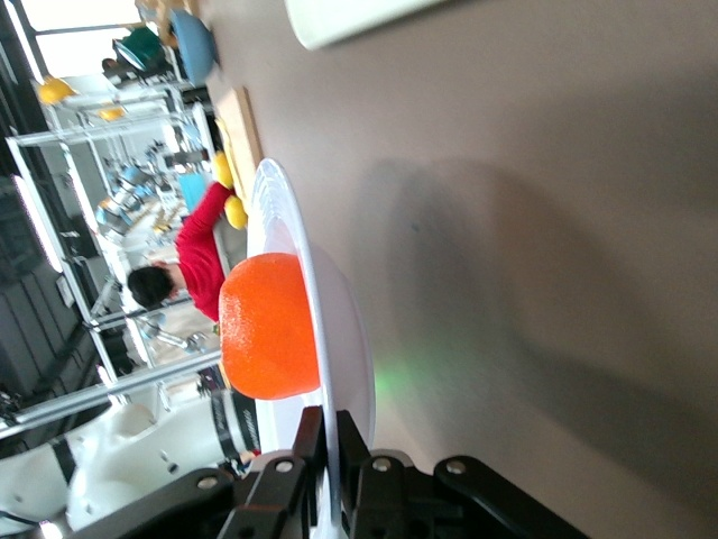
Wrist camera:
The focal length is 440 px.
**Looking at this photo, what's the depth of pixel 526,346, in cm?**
Close to 18.8 centimeters.

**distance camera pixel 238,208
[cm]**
Looks like 104.7 centimeters.

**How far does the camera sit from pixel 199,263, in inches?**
72.4 inches.

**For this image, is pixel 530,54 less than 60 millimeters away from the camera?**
no

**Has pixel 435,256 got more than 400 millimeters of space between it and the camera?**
no

